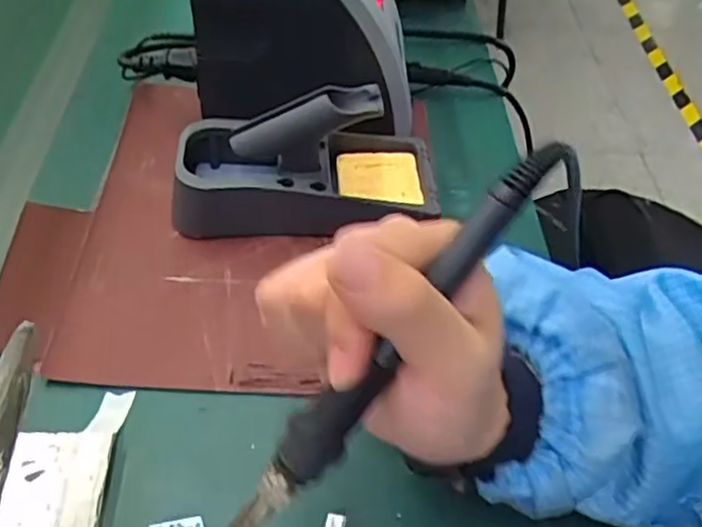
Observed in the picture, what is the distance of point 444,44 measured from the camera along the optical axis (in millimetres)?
617

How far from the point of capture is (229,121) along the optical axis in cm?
45.3

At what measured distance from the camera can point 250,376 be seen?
371 mm

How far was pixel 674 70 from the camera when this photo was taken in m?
1.971

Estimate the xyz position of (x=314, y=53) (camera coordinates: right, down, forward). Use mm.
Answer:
(-26, -147, 480)

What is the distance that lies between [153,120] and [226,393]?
10.00 inches

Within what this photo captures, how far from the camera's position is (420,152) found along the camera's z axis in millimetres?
471

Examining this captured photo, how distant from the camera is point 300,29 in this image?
451 mm

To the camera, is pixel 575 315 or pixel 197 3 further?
pixel 197 3

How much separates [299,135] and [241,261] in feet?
0.280

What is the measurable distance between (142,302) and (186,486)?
117 millimetres

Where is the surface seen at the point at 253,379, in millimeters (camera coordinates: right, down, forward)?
(-53, 63, 370)

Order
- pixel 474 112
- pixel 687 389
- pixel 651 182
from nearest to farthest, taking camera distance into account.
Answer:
1. pixel 687 389
2. pixel 474 112
3. pixel 651 182

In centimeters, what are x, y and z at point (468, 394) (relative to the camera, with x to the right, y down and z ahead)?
(3.8, 4.3, 22.7)

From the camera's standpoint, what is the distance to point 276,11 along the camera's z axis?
1.400ft

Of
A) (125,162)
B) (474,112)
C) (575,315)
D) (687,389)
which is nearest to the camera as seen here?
(575,315)

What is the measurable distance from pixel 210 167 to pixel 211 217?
2.43 inches

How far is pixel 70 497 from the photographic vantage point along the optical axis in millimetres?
313

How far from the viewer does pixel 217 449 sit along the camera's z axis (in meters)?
0.346

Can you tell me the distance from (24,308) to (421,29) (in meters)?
0.412

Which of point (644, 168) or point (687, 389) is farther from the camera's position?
point (644, 168)

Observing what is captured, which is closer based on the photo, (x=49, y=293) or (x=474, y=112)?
(x=49, y=293)

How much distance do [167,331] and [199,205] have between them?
0.277 ft
